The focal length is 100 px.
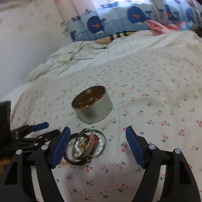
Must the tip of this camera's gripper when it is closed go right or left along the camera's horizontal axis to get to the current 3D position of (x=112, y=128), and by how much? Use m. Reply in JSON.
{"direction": "right", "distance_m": 0.028}

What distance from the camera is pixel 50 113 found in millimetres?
330

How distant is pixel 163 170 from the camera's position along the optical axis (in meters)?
0.085

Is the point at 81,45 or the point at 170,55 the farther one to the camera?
the point at 81,45

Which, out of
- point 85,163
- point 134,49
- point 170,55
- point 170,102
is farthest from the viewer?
point 134,49

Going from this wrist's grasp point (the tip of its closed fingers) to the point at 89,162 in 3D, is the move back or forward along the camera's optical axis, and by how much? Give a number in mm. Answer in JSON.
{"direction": "forward", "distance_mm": 22}

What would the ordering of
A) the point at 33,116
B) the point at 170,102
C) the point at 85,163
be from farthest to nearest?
the point at 33,116
the point at 170,102
the point at 85,163

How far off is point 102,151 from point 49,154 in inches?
4.62

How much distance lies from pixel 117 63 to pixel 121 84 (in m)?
0.180

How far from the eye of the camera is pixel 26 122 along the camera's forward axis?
14.04 inches

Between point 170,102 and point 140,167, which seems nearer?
point 140,167

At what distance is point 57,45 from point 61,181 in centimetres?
137.7

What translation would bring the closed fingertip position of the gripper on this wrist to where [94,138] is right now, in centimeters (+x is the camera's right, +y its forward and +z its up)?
(-1.0, 5.2, -3.3)

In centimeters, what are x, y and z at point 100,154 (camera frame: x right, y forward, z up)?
(-0.1, 15.6, -9.9)

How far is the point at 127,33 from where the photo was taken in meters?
0.798

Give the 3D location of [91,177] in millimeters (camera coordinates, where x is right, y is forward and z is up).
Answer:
(-15, 122, -128)

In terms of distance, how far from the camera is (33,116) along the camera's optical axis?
37.1cm

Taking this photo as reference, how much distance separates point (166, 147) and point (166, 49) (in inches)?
19.01

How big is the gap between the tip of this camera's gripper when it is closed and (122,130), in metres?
0.072

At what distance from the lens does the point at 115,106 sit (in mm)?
239

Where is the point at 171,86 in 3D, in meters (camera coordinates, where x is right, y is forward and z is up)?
(0.180, 0.194, 0.037)

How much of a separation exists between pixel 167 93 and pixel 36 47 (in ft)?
4.190

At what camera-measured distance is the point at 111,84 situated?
330 mm

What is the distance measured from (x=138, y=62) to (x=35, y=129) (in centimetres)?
45.3

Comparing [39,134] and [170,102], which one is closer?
[170,102]

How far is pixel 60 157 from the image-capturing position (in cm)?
7.3

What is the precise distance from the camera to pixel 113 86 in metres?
0.312
